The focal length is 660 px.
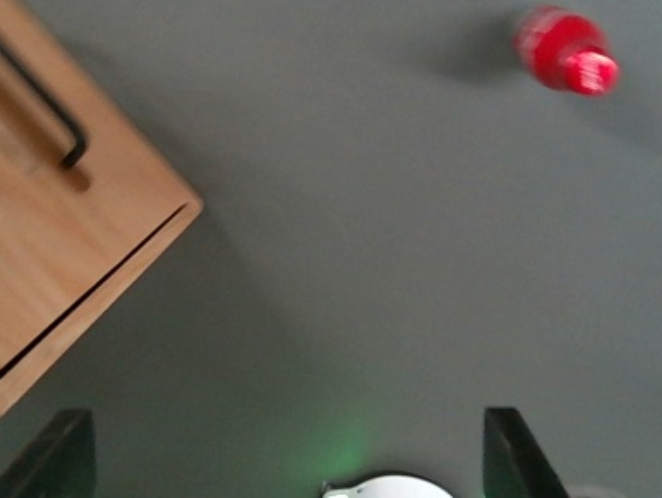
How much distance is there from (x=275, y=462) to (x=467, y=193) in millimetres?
392

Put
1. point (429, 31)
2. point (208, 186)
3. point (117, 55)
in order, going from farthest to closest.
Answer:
point (208, 186) > point (117, 55) > point (429, 31)

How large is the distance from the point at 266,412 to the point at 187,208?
10.33 inches

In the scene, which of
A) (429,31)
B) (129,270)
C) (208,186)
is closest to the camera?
(129,270)

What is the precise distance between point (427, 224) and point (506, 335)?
0.473 ft

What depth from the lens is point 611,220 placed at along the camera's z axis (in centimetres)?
60.8

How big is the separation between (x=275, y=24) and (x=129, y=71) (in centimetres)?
14.9

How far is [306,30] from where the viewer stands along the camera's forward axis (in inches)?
22.48

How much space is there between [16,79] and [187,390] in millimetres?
390

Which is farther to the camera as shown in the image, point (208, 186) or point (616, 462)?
point (616, 462)

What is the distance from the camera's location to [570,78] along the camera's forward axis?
391 mm

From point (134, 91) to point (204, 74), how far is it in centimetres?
7.4

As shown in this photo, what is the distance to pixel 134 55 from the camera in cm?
60.3

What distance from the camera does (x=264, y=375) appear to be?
2.410ft

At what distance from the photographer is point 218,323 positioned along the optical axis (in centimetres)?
71.5

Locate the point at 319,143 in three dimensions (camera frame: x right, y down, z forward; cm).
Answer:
(-1.1, -9.9, 61.5)

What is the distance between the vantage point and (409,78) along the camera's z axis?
57.7 centimetres

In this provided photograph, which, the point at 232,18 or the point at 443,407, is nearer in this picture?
the point at 232,18

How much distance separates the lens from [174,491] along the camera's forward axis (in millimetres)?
825

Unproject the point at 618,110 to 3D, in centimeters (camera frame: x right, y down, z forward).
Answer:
(24.9, -12.0, 56.6)

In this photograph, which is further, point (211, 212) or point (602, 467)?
point (602, 467)

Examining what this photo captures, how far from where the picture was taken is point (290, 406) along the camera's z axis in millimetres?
748

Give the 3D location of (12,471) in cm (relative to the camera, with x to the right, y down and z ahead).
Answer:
(-5.7, 3.9, 12.0)
